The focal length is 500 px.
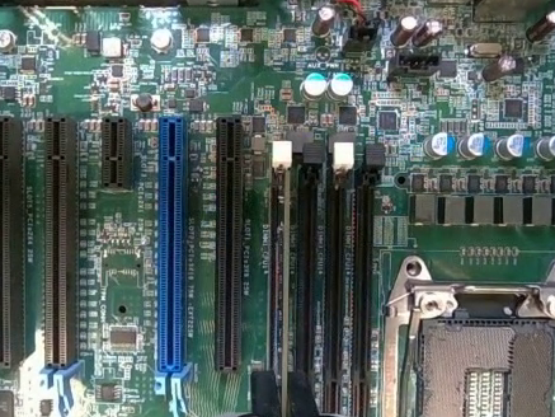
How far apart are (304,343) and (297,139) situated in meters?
0.07

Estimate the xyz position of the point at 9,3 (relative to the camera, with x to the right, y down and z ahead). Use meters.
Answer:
(-0.099, -0.076, 0.181)

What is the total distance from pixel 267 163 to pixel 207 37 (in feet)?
0.17

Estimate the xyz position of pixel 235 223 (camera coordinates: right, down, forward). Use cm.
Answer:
(-1.5, 0.5, 18.2)

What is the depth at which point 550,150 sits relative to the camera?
184 millimetres

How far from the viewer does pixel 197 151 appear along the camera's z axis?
185mm

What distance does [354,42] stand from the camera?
0.592 ft

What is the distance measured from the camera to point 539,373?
0.19 meters

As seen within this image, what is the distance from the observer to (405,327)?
186 mm

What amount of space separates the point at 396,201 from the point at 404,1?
0.239 ft

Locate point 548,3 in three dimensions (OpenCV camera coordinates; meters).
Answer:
(0.098, -0.075, 0.192)

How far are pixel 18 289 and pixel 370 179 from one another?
0.439 feet

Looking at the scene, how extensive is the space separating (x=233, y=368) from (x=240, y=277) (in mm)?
33

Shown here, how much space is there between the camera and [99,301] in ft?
0.60

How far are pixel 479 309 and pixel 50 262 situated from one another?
158 millimetres

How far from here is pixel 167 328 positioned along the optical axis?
0.17 metres

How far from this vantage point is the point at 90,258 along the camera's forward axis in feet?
0.60

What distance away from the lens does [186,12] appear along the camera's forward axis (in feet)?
0.61
